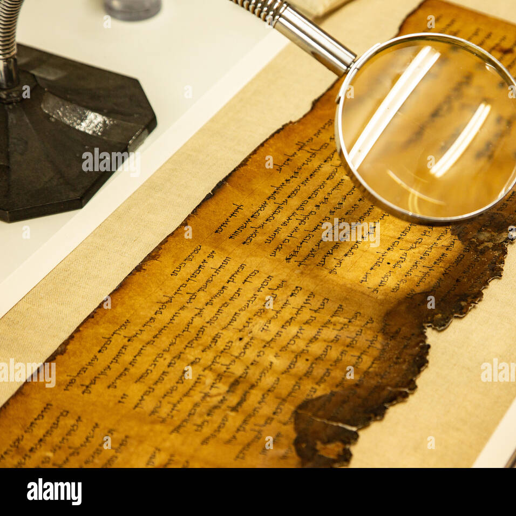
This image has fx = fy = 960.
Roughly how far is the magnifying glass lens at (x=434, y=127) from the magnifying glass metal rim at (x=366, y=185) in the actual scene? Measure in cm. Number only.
6
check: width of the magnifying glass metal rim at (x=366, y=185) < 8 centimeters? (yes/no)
no
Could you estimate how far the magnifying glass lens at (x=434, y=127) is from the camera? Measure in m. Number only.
0.52
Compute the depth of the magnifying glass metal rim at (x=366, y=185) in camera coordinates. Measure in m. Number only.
0.49
